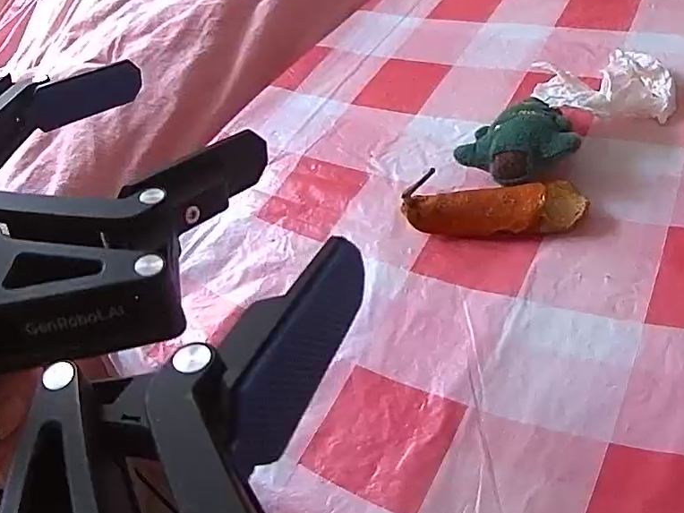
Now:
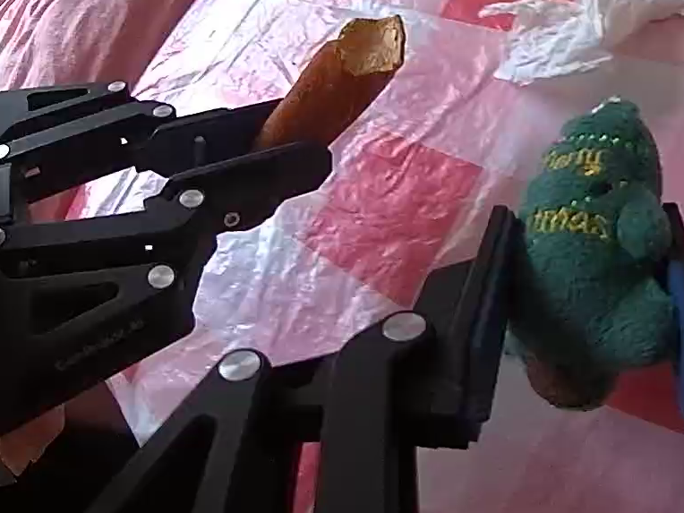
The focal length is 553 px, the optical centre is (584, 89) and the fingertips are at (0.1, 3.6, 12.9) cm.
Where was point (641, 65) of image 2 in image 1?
[647, 145]
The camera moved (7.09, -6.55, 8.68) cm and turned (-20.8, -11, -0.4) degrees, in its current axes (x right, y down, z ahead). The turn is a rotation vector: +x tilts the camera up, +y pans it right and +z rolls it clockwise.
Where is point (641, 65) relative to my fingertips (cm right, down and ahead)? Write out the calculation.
Same point in image 1: (647, 145)
Lens distortion: small
Without the rotation = (647, 145) rotated by (20.8, 11, 0.4) degrees = (764, -61)
Shift in y = -61 − 65 = -126 px
Pixels from centre = -61 − 89 = -150 px
Depth = (focal length × move down − pixels from centre × move ahead) ÷ shift = (553 × (-6.55) − (-150) × 8.68) ÷ (-126) = (-3622.15 − (-1302)) ÷ (-126) = -2320.15 ÷ (-126) = 18.4 cm
Right of the camera = (x − centre x) × depth ÷ focal length = (641 − 584) × 18.4 ÷ 553 = 1.9 cm
Down from the camera = (y − centre y) × depth ÷ focal length = (65 − 89) × 18.4 ÷ 553 = -0.8 cm
From the fingertips = (right, down, depth) − fingertips = (1.9, -0.8, 18.4) − (0.1, 3.6, 12.9) = (1.8, -4.4, 5.5) cm
Between the fingers? no
